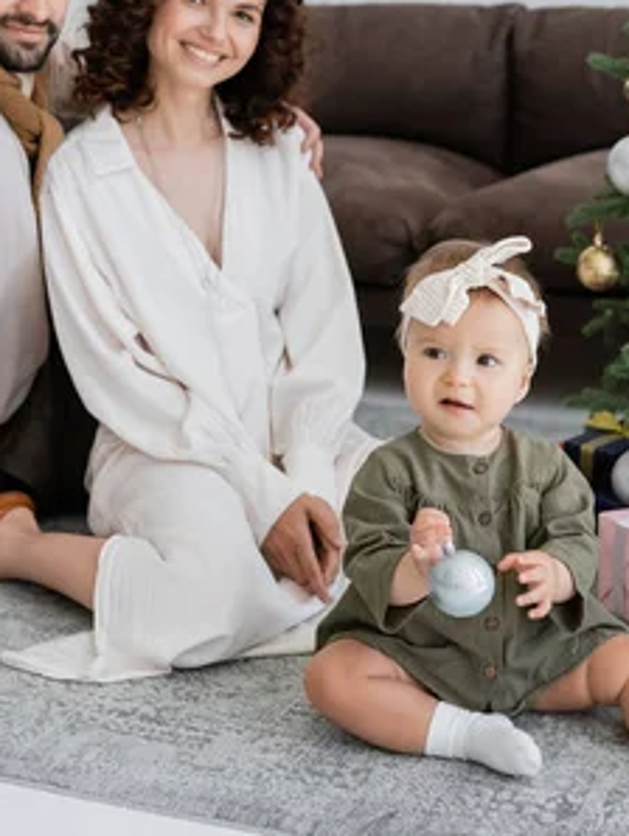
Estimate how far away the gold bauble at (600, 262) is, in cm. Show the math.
Edge pixels: (597, 232), (597, 292)
Real size ≈ 10.0 cm
Size in the image = 292 - 232 = 60 px
Focal length ≈ 1560 px
Distance from the camera = focal length × real size / size in the image = 1560 × 10.0 / 60 = 260.0 cm
